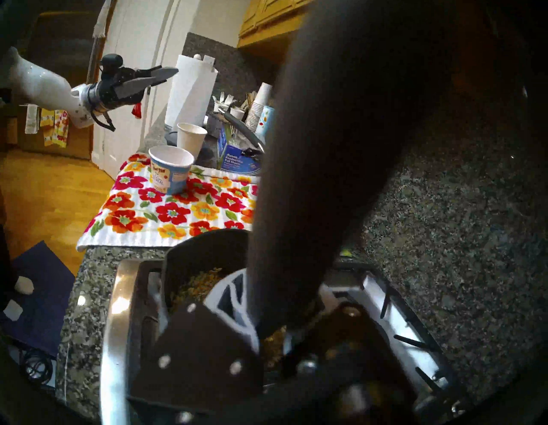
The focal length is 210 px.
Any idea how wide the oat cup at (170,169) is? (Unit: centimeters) I'd say 8.7 cm.
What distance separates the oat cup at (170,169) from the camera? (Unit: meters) Approximately 0.413 m.
